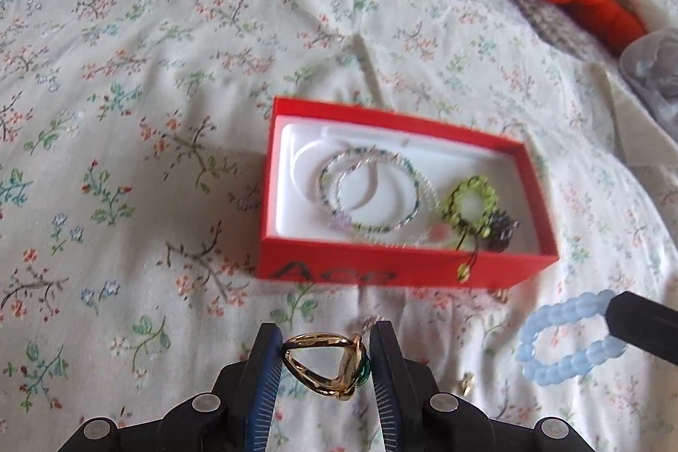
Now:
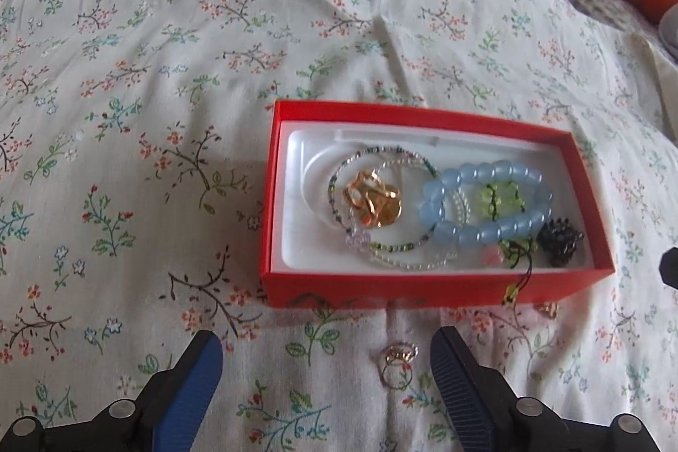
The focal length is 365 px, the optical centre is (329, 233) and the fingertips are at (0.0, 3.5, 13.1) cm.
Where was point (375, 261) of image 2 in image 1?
[356, 238]
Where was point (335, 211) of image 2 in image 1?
[324, 195]
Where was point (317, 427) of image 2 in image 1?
[298, 388]
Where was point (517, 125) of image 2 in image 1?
[477, 134]
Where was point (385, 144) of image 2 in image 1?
[364, 143]
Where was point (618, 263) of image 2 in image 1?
[564, 261]
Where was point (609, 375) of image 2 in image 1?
[557, 358]
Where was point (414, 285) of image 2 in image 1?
[391, 256]
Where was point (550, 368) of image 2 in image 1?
[502, 346]
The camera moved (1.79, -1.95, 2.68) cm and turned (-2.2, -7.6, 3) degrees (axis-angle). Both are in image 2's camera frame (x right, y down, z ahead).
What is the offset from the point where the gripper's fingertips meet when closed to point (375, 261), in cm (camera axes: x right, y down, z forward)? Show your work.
In image 1: (356, 238)
Lens distortion: small
With the camera's turn undone = (356, 238) rotated by (2.2, 7.6, -3) degrees = (405, 221)
Shift in y = 221 - 261 = -40 px
Pixels from centre = 221 - 233 = -12 px
Depth = (focal length × move down - pixels from centre × move ahead) / shift = (365 × (-1.95) - (-12) × 2.68) / (-40) = (-711.75 - (-32.16)) / (-40) = -679.59 / (-40) = 17.0 cm
Right of the camera = (x - centre x) × depth / focal length = (375 - 329) × 17.0 / 365 = 2.1 cm
Down from the camera = (y - centre y) × depth / focal length = (261 - 233) × 17.0 / 365 = 1.3 cm
Offset = (right, down, depth) - fingertips = (2.1, 1.3, 17.0) - (0.0, 3.5, 13.1) = (2.1, -2.2, 3.9) cm
Between the fingers? no
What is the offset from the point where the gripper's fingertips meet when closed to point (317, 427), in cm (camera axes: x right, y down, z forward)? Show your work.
In image 1: (298, 388)
Lens distortion: too large to triangulate
Depth by eye ≈ 16.2 cm
Right of the camera ≈ -0.6 cm
Down from the camera ≈ 9.6 cm
Offset = (right, down, depth) - fingertips = (-0.6, 9.6, 16.2) - (0.0, 3.5, 13.1) = (-0.6, 6.1, 3.1) cm
Between the fingers? no
